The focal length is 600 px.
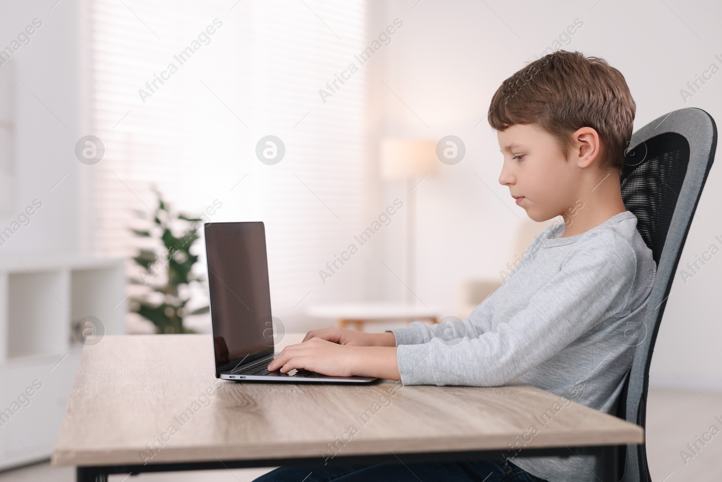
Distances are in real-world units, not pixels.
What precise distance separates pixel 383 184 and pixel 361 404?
4.55 meters

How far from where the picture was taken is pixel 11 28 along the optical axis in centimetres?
298

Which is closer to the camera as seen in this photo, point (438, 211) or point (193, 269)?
point (193, 269)

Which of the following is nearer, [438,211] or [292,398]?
[292,398]

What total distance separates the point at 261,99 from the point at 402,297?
6.66 feet

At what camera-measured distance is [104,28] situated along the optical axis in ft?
11.3

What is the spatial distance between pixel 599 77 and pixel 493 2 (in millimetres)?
3915

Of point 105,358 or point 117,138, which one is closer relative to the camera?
point 105,358

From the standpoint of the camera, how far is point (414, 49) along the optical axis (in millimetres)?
5008

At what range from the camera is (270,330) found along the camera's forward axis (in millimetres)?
1099

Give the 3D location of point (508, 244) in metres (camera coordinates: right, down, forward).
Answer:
(1.11, 0.03, 4.52)

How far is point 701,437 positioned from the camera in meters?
2.94

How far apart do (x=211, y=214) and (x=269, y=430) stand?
343 cm

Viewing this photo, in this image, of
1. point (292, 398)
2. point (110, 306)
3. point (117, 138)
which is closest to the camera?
point (292, 398)

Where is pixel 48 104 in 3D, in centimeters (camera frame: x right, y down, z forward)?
(-163, -71, 313)

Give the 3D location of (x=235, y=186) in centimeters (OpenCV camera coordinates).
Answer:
(-86, -37, 412)

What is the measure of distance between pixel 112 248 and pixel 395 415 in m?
3.16

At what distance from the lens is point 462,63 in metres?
4.77

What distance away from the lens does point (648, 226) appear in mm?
1037

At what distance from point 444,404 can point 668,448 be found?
2509 millimetres

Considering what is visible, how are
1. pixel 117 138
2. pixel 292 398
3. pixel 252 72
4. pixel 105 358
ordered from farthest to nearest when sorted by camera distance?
1. pixel 252 72
2. pixel 117 138
3. pixel 105 358
4. pixel 292 398

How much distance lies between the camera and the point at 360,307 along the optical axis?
4.06 meters

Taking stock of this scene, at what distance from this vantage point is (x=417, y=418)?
2.28ft
